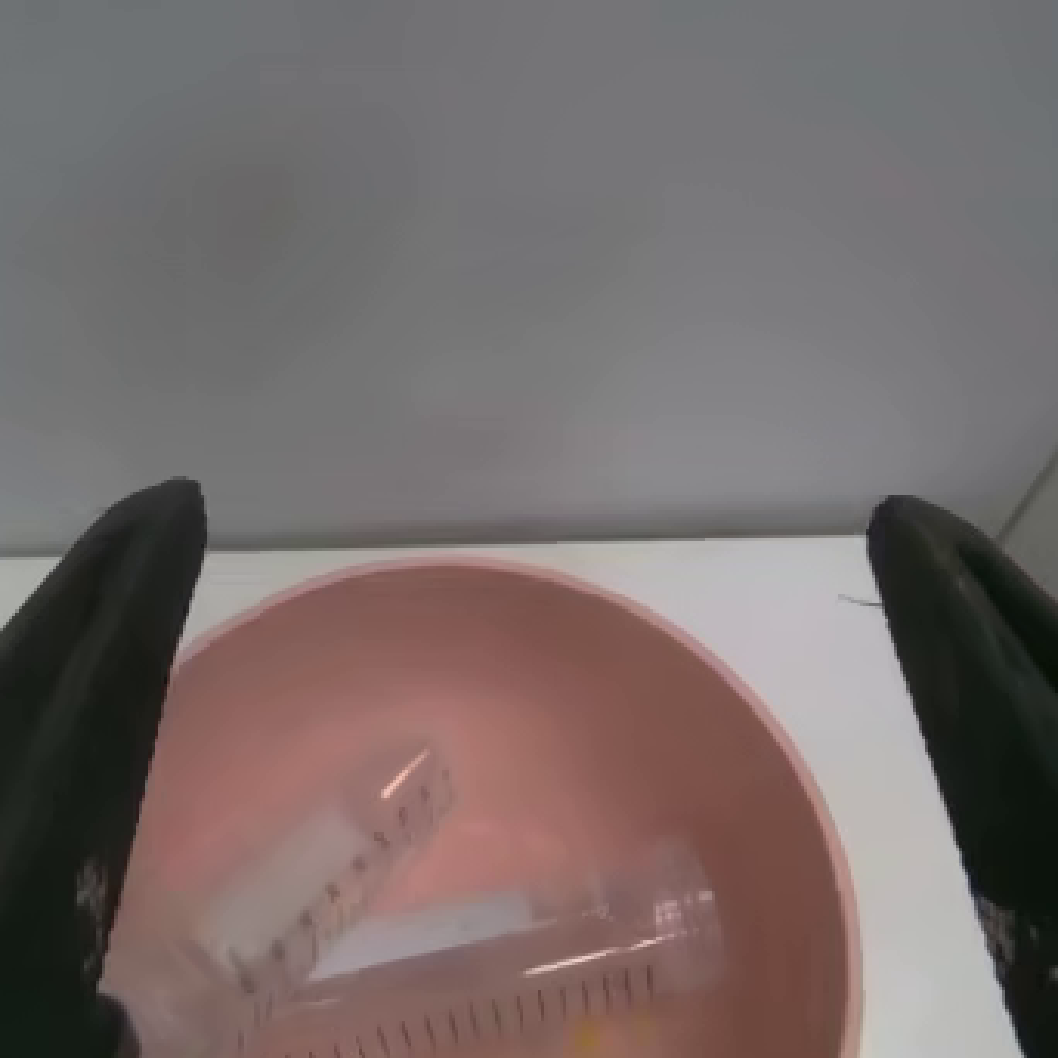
Any idea how wide the emptied test tube at pixel [462, 976] is? Reply in plain English.
The estimated width of the emptied test tube at pixel [462, 976] is 3.2 centimetres.
how far between the emptied test tube at pixel [462, 976] and the pink bowl at pixel [614, 740]
Reply in plain English.
The distance separating the emptied test tube at pixel [462, 976] and the pink bowl at pixel [614, 740] is roughly 6.6 centimetres.
Along whichever side is longest, how long is the emptied test tube at pixel [462, 976]? Reply in plain English.
Measured end to end, the emptied test tube at pixel [462, 976] is approximately 10.3 centimetres.
